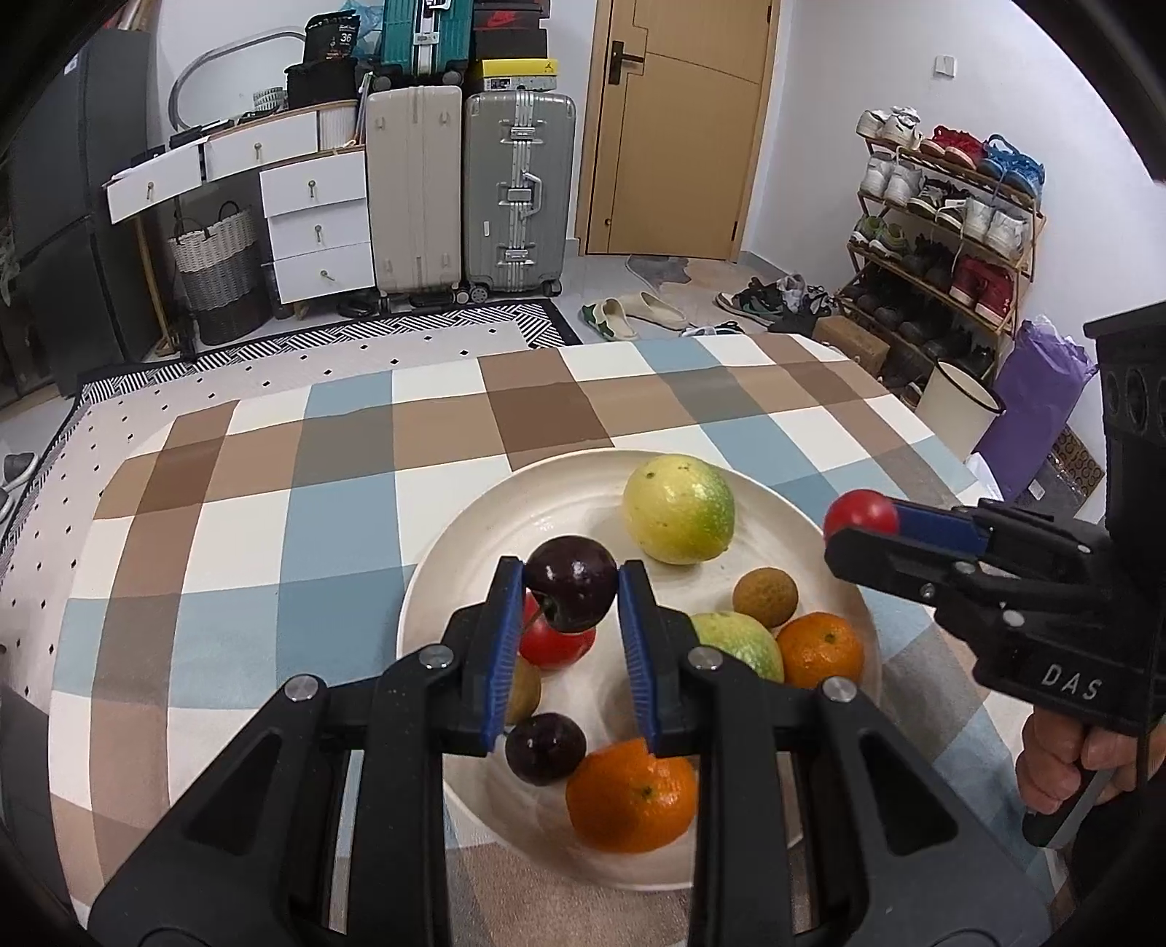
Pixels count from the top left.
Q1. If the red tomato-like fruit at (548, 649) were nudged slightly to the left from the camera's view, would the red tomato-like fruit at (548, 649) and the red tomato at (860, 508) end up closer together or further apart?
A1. further apart

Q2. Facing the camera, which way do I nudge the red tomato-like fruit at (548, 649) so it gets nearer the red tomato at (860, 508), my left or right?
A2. left

